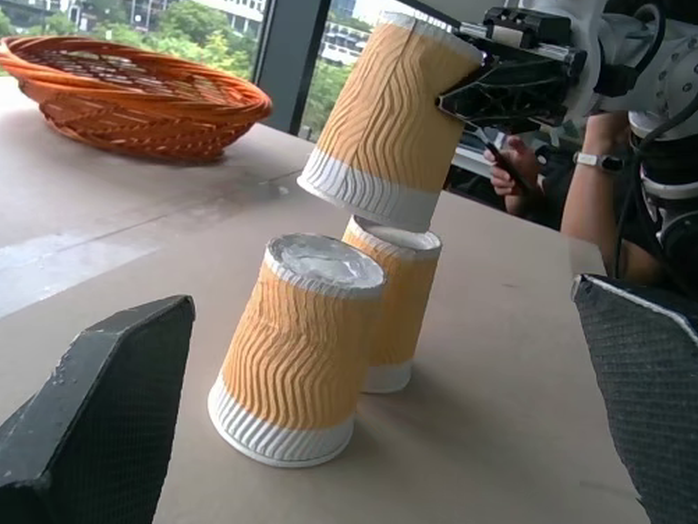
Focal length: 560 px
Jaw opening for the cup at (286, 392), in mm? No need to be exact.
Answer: That'd be about 60 mm.
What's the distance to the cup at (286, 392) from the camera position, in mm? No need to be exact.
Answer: The camera is 231 mm from the cup at (286, 392).
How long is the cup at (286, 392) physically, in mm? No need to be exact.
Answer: close to 103 mm
